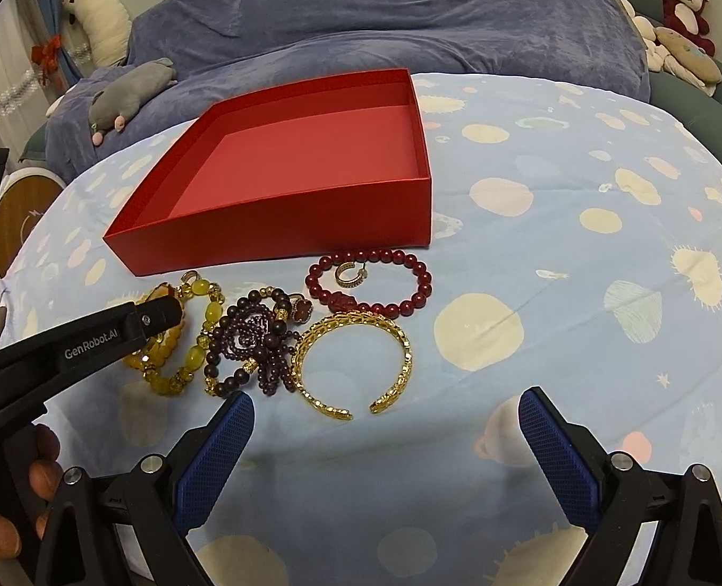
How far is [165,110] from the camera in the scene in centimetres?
81.2

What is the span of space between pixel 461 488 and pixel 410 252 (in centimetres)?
13.5

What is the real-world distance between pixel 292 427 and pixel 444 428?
0.070m

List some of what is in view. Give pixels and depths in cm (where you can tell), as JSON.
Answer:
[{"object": "empty red box", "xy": [278, 232], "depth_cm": 19.1}, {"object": "small hoop earring", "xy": [350, 275]}, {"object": "dark red bead bracelet", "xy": [416, 291]}, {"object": "purple bead bracelet", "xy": [252, 338]}, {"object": "gold cuff", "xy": [400, 338], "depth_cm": 16.2}]

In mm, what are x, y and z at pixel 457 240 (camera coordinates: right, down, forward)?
(60, -33, 198)

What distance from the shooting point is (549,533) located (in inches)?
3.65

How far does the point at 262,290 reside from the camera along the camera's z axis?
0.193m

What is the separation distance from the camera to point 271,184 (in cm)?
26.9

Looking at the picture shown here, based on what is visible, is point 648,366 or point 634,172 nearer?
point 648,366

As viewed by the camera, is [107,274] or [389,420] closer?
[389,420]

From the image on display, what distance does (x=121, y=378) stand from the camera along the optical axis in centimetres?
17.5

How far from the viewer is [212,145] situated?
0.342 metres

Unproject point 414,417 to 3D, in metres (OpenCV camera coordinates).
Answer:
(0.023, 0.055, 0.138)

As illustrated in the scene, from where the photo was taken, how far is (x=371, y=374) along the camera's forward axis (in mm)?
155

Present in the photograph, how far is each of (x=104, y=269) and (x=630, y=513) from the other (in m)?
0.385

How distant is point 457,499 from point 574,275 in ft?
0.467

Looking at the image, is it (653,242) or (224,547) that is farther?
(653,242)

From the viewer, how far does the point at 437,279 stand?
183 mm
